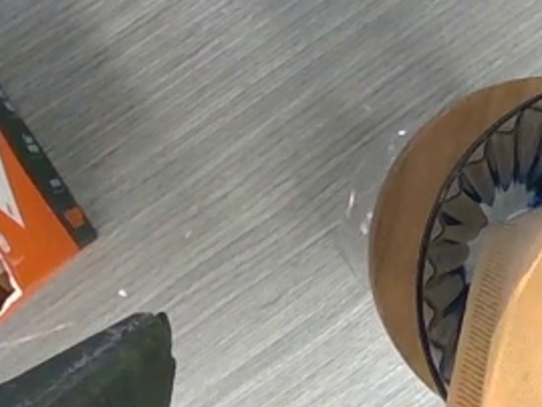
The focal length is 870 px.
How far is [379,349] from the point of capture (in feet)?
1.257

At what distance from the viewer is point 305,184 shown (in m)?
0.378

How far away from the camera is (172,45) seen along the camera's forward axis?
373mm

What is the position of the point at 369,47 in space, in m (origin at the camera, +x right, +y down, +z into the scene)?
(0.043, -0.067, 0.374)

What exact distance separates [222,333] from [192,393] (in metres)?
0.029

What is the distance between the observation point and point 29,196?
319 millimetres

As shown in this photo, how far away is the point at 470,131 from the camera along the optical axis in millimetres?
223

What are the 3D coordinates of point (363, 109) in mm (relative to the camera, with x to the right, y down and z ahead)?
(41, -40, 376)

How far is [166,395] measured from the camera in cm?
15.1

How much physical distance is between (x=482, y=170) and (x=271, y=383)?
0.718ft

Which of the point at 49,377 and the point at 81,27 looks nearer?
the point at 49,377

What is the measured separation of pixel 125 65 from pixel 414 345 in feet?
0.646

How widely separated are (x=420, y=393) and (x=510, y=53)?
0.516 ft

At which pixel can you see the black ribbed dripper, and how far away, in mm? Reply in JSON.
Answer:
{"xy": [532, 166], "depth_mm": 195}

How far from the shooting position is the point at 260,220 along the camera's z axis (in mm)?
378

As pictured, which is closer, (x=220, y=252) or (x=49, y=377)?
(x=49, y=377)

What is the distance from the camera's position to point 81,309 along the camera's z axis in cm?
37.9
